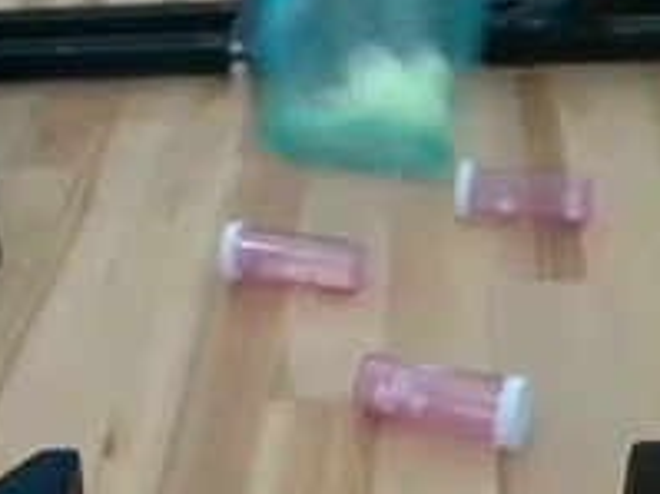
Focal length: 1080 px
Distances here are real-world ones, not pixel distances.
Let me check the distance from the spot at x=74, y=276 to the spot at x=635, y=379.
Estimated: 254 millimetres.

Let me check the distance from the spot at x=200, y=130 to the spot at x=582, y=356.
Estimated: 274 millimetres.

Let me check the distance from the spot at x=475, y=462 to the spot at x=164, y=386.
Estimated: 129 millimetres.

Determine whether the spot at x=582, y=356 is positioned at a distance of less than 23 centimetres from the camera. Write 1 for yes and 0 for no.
0

